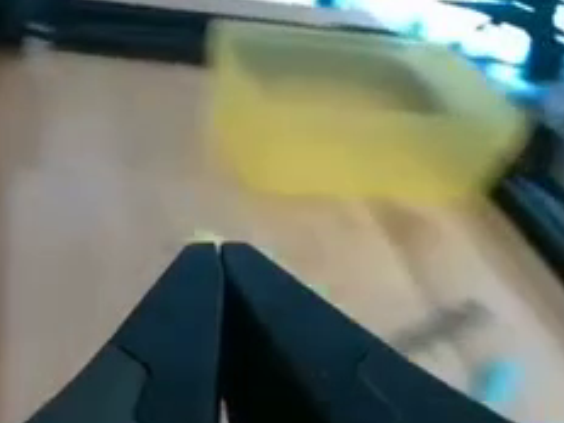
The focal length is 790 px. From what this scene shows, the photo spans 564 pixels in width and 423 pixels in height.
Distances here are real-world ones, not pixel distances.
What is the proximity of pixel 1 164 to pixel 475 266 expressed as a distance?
289 mm

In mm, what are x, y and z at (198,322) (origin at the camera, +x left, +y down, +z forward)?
(9, 11, 79)

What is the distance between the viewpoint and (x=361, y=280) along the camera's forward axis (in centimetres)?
45.4

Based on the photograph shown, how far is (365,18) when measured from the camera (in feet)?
2.59

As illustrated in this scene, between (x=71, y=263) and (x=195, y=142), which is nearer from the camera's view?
(x=71, y=263)

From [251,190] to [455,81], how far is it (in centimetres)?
18.6

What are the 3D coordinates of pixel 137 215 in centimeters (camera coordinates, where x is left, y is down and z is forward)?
(8.4, 0.2, 44.9)

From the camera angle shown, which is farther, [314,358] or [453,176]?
[453,176]

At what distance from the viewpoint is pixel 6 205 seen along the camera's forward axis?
421 millimetres

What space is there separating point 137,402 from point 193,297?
23 mm

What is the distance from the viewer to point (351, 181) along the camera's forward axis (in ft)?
1.68

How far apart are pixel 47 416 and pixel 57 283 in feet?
1.10

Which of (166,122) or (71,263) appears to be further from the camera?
(166,122)

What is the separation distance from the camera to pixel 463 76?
23.11 inches

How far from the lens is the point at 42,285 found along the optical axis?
377 mm

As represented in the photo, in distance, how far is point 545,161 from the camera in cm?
60.5

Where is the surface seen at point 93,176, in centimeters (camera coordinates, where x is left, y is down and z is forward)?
(11.4, -2.1, 46.7)

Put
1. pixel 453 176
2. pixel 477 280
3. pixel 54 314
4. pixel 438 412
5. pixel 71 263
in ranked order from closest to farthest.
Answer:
1. pixel 438 412
2. pixel 54 314
3. pixel 71 263
4. pixel 477 280
5. pixel 453 176

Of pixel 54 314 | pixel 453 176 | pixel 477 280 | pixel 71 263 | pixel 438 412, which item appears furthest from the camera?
pixel 453 176

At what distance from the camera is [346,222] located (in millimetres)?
500

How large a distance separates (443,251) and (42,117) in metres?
0.27

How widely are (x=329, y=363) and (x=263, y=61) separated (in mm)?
510

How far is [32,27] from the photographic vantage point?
1.855 ft
